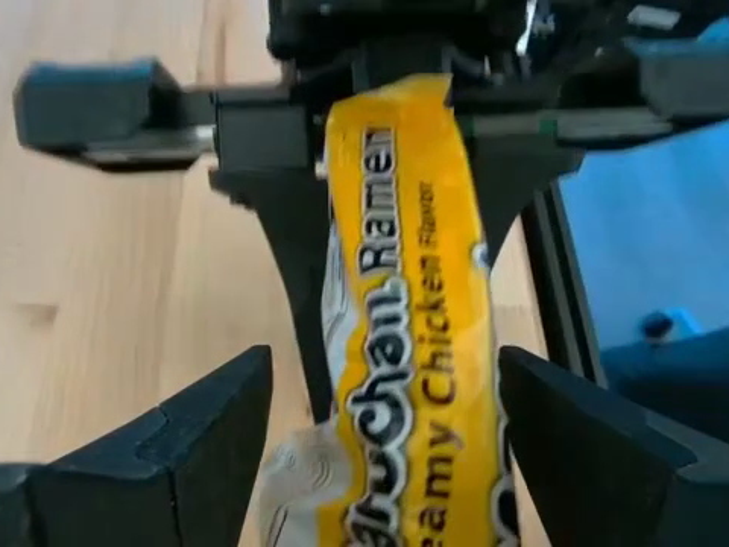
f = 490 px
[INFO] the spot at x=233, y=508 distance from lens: 7.9 cm.
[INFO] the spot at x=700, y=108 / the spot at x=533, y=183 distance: 4.4 cm.
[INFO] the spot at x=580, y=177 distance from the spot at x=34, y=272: 149.9 cm.
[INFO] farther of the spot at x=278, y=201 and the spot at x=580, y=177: The spot at x=580, y=177.
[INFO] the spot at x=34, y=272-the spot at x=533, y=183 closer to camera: The spot at x=533, y=183.
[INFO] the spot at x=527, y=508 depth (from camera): 22.8 cm.
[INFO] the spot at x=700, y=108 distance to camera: 12.8 cm.
